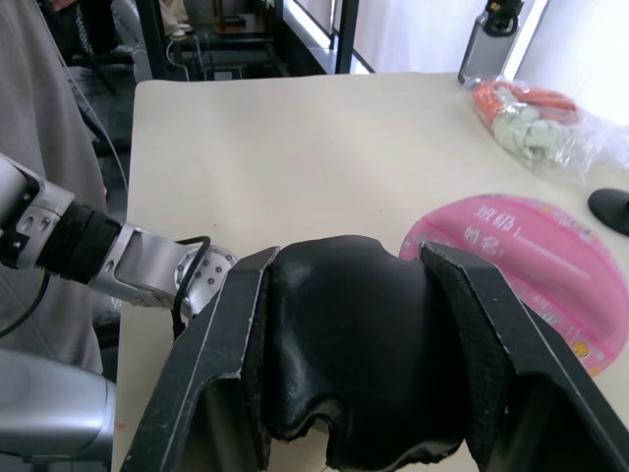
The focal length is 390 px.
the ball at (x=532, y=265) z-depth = 0.283 metres
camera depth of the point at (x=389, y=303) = 0.074 metres
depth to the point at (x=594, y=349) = 0.271 metres
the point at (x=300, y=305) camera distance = 0.075 metres
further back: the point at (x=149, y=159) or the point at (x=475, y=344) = the point at (x=149, y=159)
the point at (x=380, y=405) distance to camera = 0.065 metres
